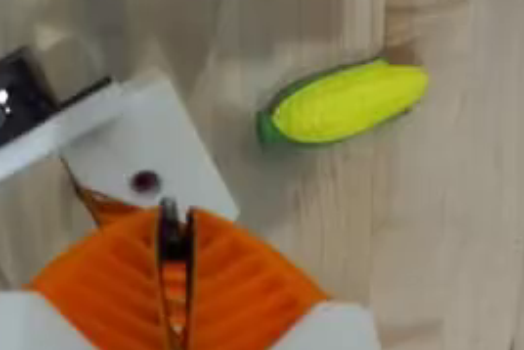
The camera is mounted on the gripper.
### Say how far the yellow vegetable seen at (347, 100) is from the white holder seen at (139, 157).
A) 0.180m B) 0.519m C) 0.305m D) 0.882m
A)

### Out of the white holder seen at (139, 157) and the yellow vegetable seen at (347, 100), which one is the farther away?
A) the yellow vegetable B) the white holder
A)

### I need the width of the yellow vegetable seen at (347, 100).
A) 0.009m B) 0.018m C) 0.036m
C)

